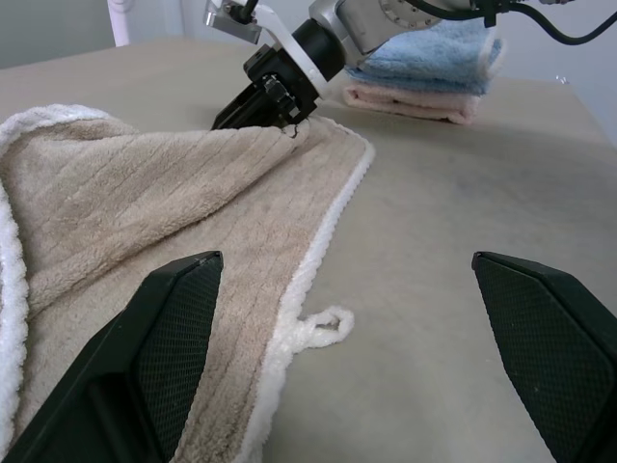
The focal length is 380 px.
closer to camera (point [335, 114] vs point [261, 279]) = point [261, 279]
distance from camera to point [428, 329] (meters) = 0.18
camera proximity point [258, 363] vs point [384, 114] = point [258, 363]
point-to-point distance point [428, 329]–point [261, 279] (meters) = 0.09
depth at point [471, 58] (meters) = 0.36
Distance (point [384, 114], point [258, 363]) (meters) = 0.34
